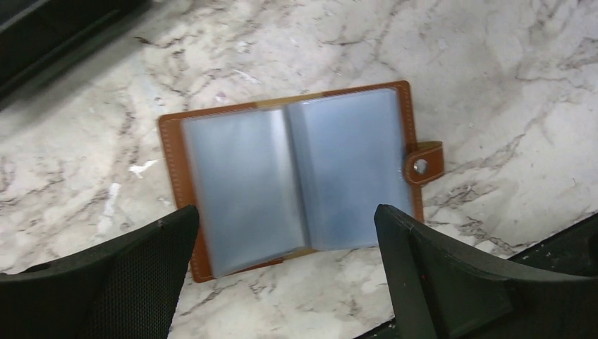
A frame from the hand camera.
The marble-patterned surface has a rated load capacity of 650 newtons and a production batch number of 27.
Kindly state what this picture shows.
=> The picture shows a brown holder with clear plastic sleeves lying on a marble-patterned surface, with two dark gripper fingers in the foreground.
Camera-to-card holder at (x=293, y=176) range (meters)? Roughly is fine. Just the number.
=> 0.19
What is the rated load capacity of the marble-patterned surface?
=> The rated load capacity of the surface is 650 newtons.
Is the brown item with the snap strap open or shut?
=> The brown item is lying open.
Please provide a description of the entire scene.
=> A brown item with stitched edges, clear plastic sleeves and a strap with a metal snap lies on a pale, marble-patterned surface. Two dark gripper fingers extend into the view from the bottom of the image. Other black objects are partly visible at the upper left and lower right.
